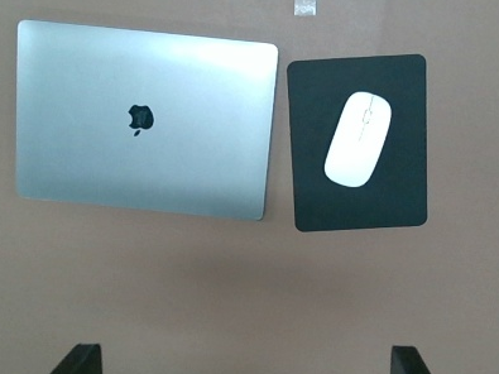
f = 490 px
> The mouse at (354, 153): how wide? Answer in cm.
5.9 cm.
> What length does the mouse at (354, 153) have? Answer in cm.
11.4 cm.
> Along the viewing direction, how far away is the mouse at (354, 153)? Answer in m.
0.589 m.
